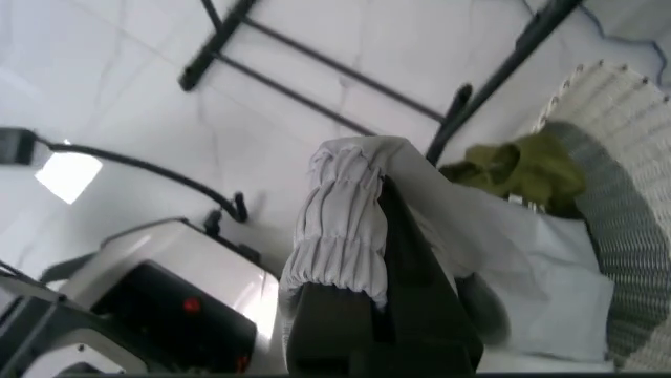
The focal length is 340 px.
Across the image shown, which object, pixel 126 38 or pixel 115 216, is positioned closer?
pixel 115 216

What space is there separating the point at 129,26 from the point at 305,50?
559 mm

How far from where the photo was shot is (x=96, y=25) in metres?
1.041

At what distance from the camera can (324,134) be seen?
0.955 metres

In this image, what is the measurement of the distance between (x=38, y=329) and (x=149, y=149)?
1.999 ft

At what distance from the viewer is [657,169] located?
1.825 feet

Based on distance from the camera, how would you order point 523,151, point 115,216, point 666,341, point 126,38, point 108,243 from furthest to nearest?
1. point 126,38
2. point 115,216
3. point 108,243
4. point 666,341
5. point 523,151

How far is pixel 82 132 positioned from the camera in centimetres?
94.8

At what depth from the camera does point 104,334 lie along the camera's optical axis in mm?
439

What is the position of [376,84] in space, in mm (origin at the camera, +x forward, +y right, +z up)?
(988, 129, 302)

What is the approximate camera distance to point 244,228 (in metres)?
0.907

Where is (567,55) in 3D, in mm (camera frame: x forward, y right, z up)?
(1016, 716, 404)

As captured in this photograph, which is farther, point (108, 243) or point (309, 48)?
point (309, 48)

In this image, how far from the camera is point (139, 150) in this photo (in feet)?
3.093

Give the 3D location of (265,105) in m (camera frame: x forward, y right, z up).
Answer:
(0.981, -0.193, 0.239)

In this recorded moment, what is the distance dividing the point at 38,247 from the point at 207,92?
603mm

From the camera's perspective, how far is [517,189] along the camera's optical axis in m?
0.409

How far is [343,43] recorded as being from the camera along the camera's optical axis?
1024mm

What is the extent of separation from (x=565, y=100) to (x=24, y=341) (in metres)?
0.856

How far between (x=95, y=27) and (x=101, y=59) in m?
0.118

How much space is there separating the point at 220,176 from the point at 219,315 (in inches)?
16.68

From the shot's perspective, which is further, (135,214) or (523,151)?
(135,214)

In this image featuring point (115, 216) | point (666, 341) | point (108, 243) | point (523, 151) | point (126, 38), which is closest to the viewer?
point (523, 151)
